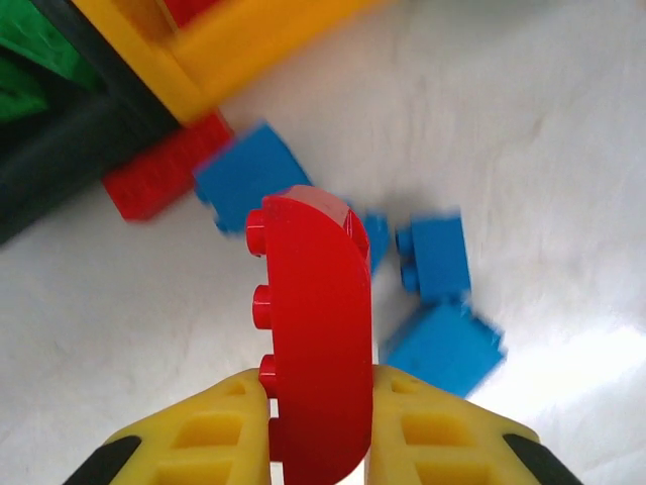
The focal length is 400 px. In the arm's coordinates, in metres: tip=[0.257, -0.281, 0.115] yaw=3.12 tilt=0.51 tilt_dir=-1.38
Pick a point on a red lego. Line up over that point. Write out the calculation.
Red lego: at (313, 305)
Going straight down, the gripper lands at: (320, 393)
Gap right in the image ≈ 0.001 m
Gap up in the image ≈ 0.024 m
Image right, in the arm's axes = (cos(yaw), sin(yaw)) = (cos(3.12), sin(3.12)) = (-1.000, 0.022)
Image up, in the arm's axes = (-sin(yaw), cos(yaw)) = (-0.022, -1.000)
Move = gap right × image right + gap up × image up = 0.001 × (-1.000, 0.022) + 0.024 × (-0.022, -1.000) = (-0.002, -0.024) m
Goal = tip + move = (0.257, -0.281) + (-0.002, -0.024) = (0.255, -0.305) m
Length of the move = √((-0.002)² + (-0.024)²) = 0.024 m
Lined up before the move (within 0.02 m)? 0.024 ≥ 0.02, so no
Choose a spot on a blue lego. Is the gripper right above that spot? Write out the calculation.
Blue lego: at (258, 167)
Going straight down, the gripper lands at: (320, 393)
Gap right in the image ≈ -0.032 m
Gap up in the image ≈ 0.070 m
Image right, in the arm's axes = (cos(yaw), sin(yaw)) = (cos(3.12), sin(3.12)) = (-1.000, 0.022)
Image up, in the arm's axes = (-sin(yaw), cos(yaw)) = (-0.022, -1.000)
Move = gap right × image right + gap up × image up = -0.032 × (-1.000, 0.022) + 0.070 × (-0.022, -1.000) = (0.030, -0.071) m
Goal = tip + move = (0.257, -0.281) + (0.030, -0.071) = (0.287, -0.352) m
Length of the move = √(0.030² + (-0.071)²) = 0.077 m
Lined up (within 0.02 m)? 0.077 ≥ 0.02, so no
